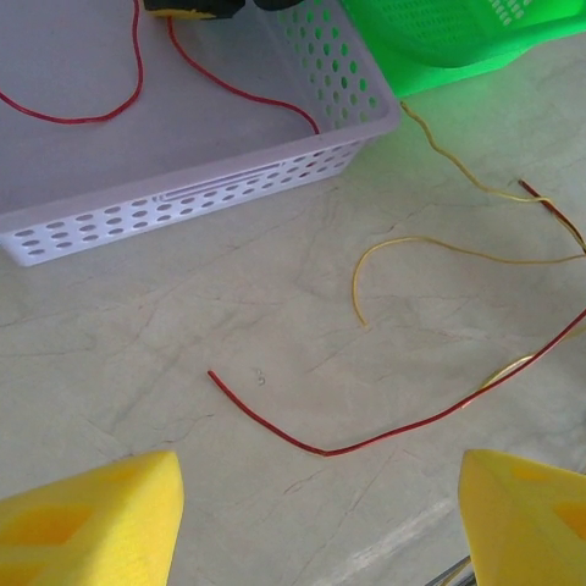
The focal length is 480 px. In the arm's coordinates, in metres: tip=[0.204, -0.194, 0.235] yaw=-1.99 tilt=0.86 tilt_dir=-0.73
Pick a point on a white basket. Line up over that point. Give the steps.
White basket: at (12, 153)
Where the gripper would land: (198, 473)
Gap right in the picture ~ -0.132 m
Gap up in the picture ~ 0.192 m
Picture right, in the arm's axes = (cos(yaw), sin(yaw)) = (cos(-1.99), sin(-1.99)) = (-0.407, -0.913)
Picture up, in the arm's axes = (-sin(yaw), cos(yaw)) = (0.913, -0.407)
Move = gap right * picture right + gap up * picture up = -0.132 * (-0.407, -0.913) + 0.192 * (0.913, -0.407) = (0.229, 0.042) m
New position = tip + move = (0.204, -0.194) + (0.229, 0.042) = (0.433, -0.152) m
Length of the move = sqrt(0.229**2 + 0.042**2) = 0.233 m
Lined up to begin with (within 0.02 m)? 0.233 >= 0.02, so no
